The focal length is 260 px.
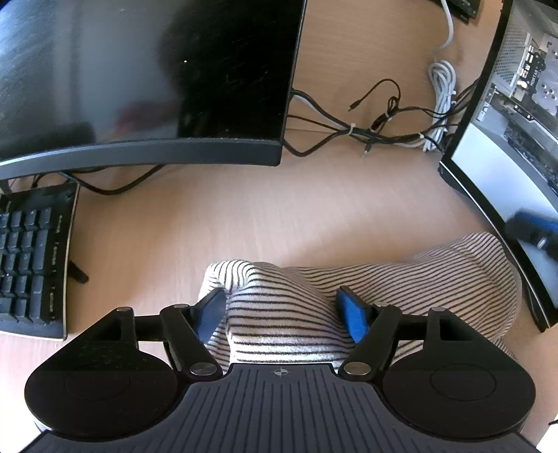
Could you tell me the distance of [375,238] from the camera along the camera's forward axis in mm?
273

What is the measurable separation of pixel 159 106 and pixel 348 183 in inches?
10.11

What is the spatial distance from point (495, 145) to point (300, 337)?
417 mm

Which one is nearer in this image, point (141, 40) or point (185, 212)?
point (141, 40)

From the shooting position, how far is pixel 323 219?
0.277 metres

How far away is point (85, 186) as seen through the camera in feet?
0.755

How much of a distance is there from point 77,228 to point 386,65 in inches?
18.58

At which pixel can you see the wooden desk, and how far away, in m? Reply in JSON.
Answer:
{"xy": [279, 209], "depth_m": 0.276}

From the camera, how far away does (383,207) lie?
31.2cm

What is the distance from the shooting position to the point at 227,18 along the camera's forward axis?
109 mm

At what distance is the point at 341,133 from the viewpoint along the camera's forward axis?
0.371 m

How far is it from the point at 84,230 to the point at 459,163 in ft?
1.837

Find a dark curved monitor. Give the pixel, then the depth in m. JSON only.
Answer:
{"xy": [140, 87], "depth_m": 0.123}

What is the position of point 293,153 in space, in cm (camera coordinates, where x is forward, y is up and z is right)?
(33.4, 10.0, 1.8)

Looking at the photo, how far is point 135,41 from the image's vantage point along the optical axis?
108mm

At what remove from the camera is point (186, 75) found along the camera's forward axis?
12.5 cm

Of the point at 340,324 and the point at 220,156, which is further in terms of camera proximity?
the point at 220,156

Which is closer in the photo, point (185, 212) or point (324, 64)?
point (185, 212)

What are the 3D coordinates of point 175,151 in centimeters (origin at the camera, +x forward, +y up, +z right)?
(14.9, 4.9, -6.6)

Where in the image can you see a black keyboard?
(31, 261)
